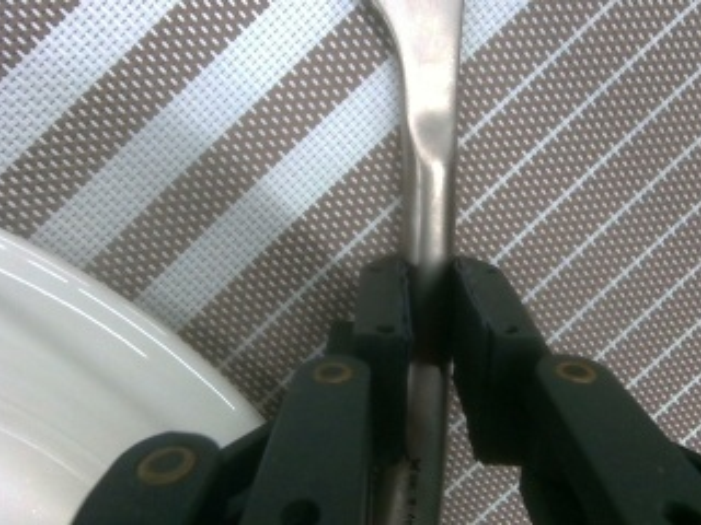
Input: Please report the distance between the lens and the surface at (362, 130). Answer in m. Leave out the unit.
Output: 0.101
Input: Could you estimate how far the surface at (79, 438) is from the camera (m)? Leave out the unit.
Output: 0.100
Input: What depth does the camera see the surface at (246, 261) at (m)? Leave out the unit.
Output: 0.105
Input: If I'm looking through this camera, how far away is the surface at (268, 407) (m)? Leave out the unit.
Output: 0.110
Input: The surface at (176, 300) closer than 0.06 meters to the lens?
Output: no
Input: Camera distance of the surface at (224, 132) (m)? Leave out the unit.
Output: 0.100
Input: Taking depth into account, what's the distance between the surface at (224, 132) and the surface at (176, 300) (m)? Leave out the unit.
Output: 0.037
